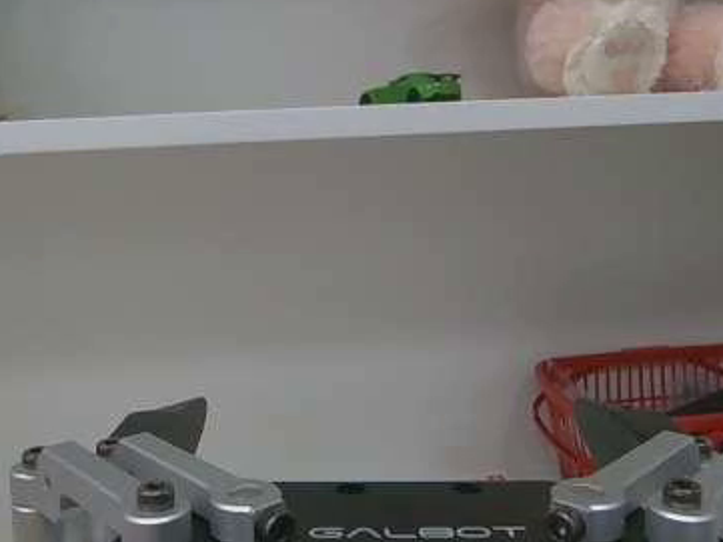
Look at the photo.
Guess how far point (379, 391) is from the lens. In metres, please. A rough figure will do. The range from the camera to point (379, 391) is 0.74 metres.
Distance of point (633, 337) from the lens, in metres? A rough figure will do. From the viewpoint of this photo, point (633, 337) is 0.76 metres away.
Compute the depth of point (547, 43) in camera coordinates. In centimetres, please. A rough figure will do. Along the camera's viewing axis, point (547, 43) is 54 centimetres out.
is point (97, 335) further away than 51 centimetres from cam yes
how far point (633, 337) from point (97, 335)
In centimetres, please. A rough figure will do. As the crow flies, point (633, 337) to point (97, 335) is 50 centimetres.
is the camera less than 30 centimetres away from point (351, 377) no
